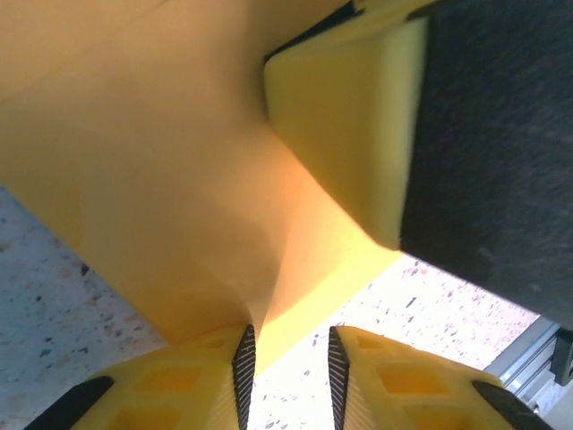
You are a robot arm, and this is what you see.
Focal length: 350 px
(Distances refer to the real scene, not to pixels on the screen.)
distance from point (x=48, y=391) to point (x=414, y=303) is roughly 119 millimetres
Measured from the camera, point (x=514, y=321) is 198 millimetres away.
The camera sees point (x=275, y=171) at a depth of 84 millimetres.
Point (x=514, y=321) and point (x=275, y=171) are 190 millimetres apart.
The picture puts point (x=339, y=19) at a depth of 62 millimetres.
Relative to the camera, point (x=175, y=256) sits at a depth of 78 millimetres.
